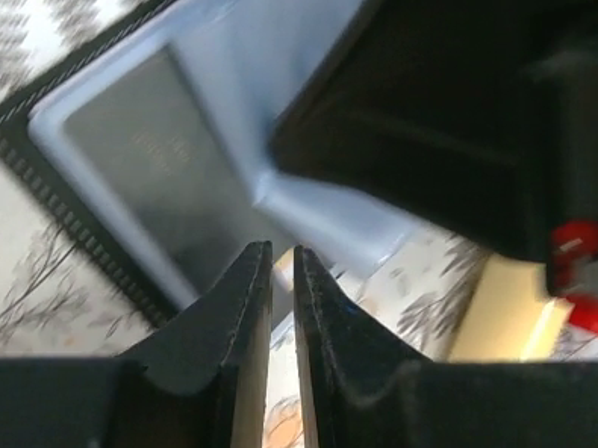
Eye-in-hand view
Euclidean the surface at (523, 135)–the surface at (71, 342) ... 5.1 in
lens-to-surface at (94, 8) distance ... 5.8 in
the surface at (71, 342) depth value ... 6.5 in
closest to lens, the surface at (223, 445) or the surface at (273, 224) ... the surface at (223, 445)
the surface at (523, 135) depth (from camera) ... 3.6 in
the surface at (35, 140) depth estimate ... 5.5 in
